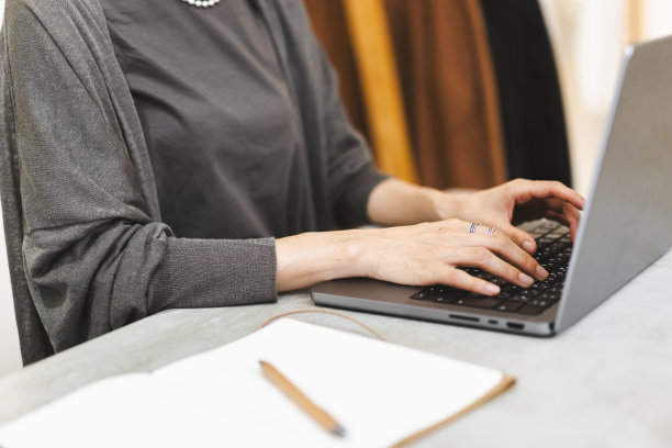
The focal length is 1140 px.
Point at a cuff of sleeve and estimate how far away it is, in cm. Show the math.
Location: (215, 273)
Opposite edges: (152, 280), (275, 267)
Size in pixels = √((275 - 152)² + (280 - 267)²) = 124 px
Actual size ≈ 12.2 cm
Depth = focal length · actual size / size in pixels = 1140 · 12.2 / 124 = 112.2 cm
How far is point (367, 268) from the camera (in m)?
1.139
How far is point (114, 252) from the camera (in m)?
1.144
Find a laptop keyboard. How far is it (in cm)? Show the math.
Location: (510, 291)
Opposite edges: (411, 298), (570, 255)
Size in pixels = √((570 - 411)² + (298 - 255)²) = 165 px
Actual size ≈ 15.4 cm
Depth = focal length · actual size / size in pixels = 1140 · 15.4 / 165 = 106.4 cm
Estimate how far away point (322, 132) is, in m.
1.565
